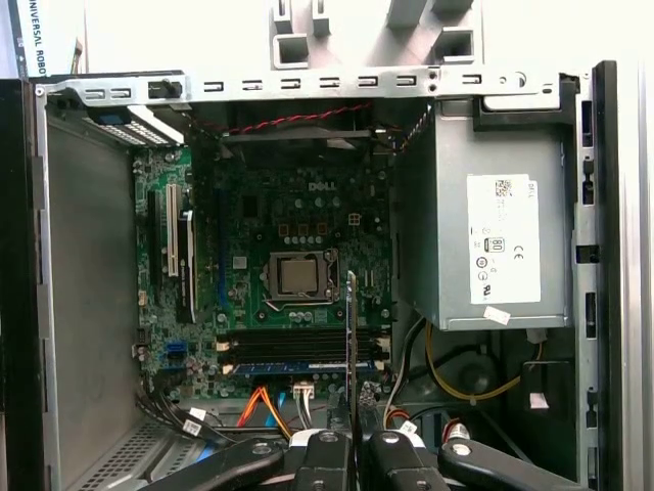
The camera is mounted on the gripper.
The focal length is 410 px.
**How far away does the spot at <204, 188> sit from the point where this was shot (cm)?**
The spot at <204, 188> sits about 34.0 centimeters away.

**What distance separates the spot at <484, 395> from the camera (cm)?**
The spot at <484, 395> sits about 33.4 centimeters away.

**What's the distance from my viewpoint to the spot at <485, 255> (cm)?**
24.5 centimeters, roughly.

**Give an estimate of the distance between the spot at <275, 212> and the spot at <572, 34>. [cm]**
About 34.1 centimeters apart.

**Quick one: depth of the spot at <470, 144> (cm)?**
The spot at <470, 144> sits about 24.4 centimeters away.

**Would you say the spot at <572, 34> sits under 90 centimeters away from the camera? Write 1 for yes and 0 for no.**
1

